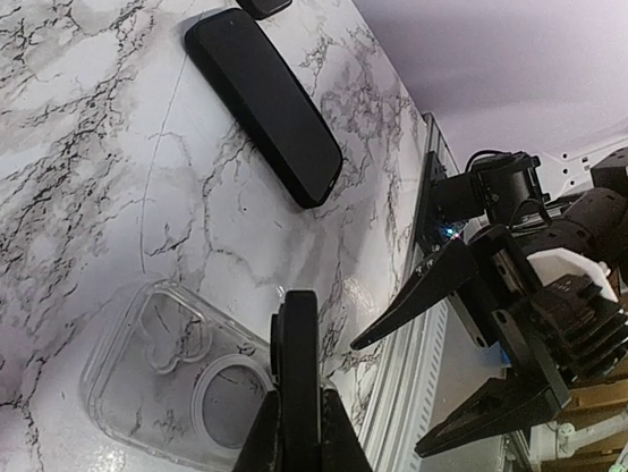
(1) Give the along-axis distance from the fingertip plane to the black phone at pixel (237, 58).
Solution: Approx. 196 mm.
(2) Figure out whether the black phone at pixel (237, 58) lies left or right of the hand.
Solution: Confirmed: left.
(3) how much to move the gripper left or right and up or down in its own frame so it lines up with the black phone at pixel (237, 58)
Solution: You'd move 42 mm left and 77 mm up.
